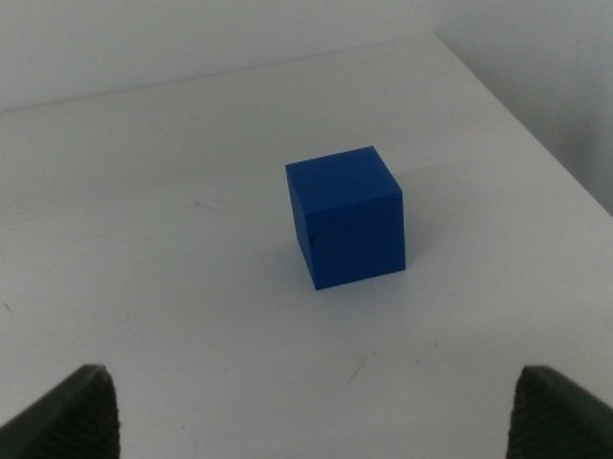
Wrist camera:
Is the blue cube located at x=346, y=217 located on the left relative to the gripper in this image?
no
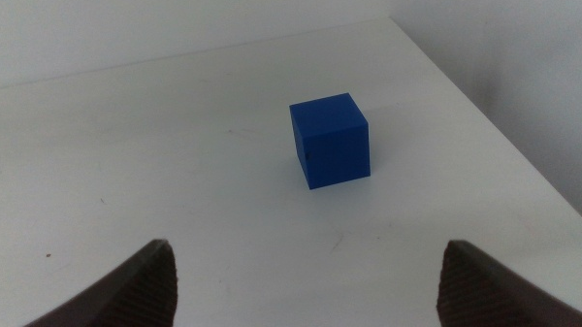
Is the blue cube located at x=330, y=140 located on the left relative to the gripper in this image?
no
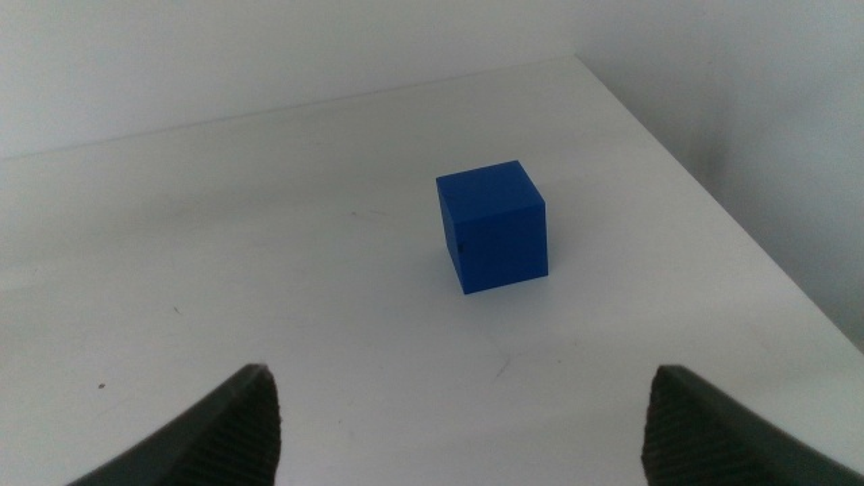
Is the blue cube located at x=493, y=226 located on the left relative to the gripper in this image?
no
